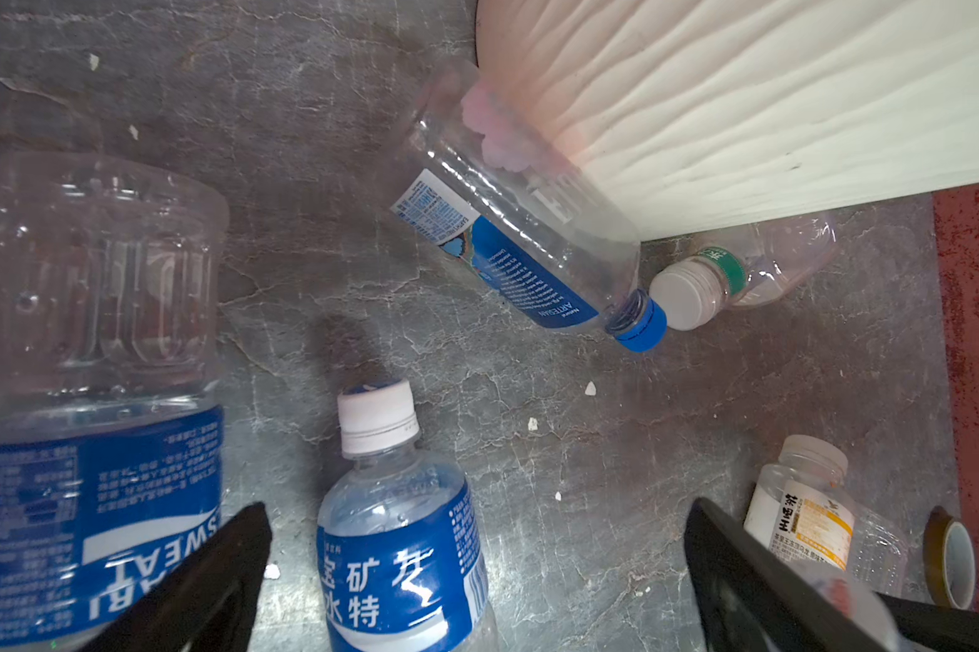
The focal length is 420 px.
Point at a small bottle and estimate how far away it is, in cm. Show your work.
Position in the image: (402, 536)
Edge pixels: (316, 537), (475, 514)
Apparent size = √((475 − 316)² + (537 − 514)²) = 161 px
Actual size ≈ 5.9 cm
Depth = focal length × actual size / apparent size = 420 × 5.9 / 161 = 15.4 cm
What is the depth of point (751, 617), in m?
0.07
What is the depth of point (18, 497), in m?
0.10
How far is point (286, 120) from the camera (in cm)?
20.3
